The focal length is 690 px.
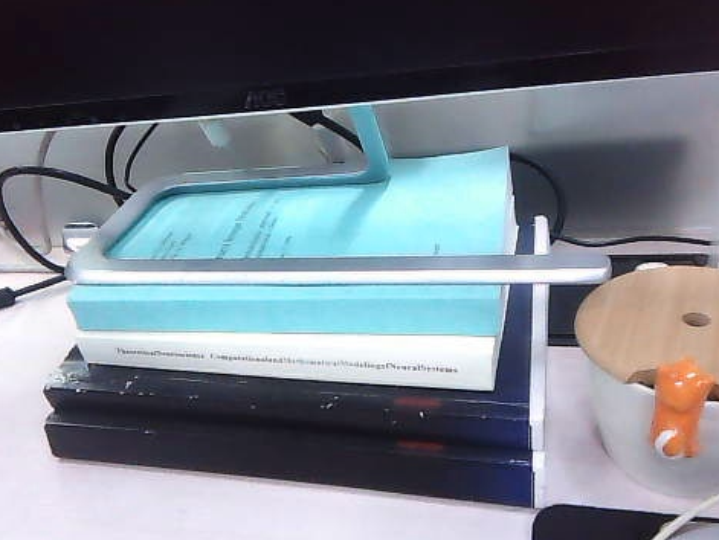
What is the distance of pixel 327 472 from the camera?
1.234 ft

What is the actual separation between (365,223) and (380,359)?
0.099m

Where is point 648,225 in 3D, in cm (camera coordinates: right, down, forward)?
(22.7, -3.5, 56.7)

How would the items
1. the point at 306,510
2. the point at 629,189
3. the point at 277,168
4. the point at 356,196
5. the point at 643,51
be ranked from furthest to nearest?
the point at 629,189
the point at 277,168
the point at 356,196
the point at 306,510
the point at 643,51

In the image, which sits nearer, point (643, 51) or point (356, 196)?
point (643, 51)

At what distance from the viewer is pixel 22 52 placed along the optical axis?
39.5 cm

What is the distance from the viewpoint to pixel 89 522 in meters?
0.376

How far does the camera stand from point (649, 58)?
1.118ft

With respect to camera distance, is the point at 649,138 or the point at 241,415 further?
the point at 649,138

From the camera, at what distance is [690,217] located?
55.7 cm

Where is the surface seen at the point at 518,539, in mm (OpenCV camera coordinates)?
(77, 131, 339)

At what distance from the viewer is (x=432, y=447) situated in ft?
1.173

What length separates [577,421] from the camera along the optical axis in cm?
40.2

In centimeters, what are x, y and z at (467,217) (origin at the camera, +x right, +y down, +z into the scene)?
(6.4, -3.1, 42.0)

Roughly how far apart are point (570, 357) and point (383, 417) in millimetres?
152

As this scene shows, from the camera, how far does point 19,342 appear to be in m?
0.546

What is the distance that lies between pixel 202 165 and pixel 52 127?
0.163m

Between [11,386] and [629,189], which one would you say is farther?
[629,189]

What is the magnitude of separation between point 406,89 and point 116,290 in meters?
0.201

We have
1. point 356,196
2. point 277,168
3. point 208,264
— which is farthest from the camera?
point 277,168

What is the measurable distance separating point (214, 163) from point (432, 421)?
0.310 metres

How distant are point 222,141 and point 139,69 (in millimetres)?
118

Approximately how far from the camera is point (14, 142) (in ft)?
2.074
